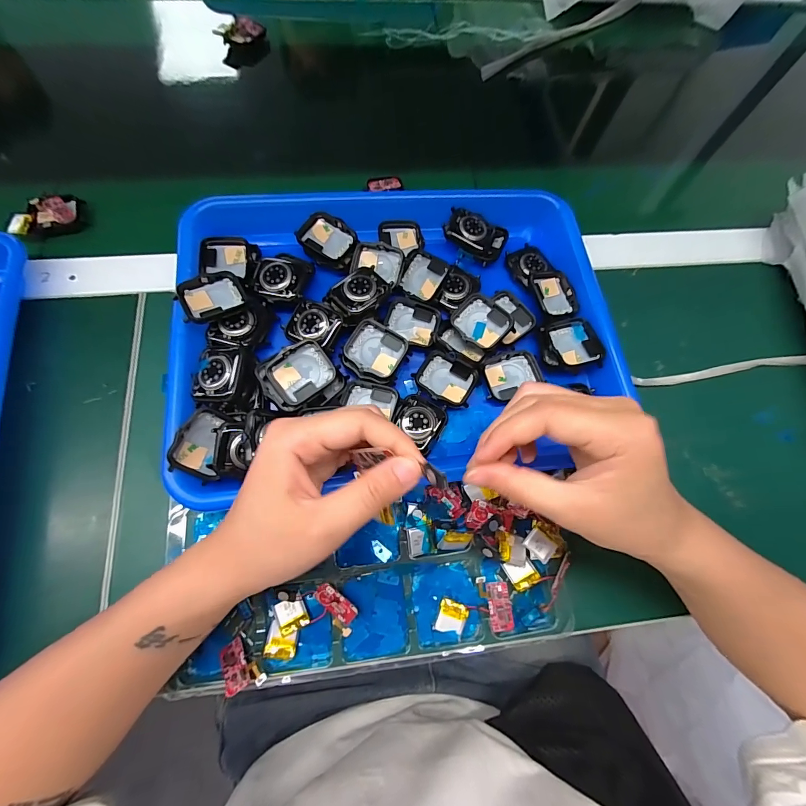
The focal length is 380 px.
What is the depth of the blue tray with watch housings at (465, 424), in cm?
29.8
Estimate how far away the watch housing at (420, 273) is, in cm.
30.4
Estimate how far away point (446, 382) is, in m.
0.28
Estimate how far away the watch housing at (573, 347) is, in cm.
29.5
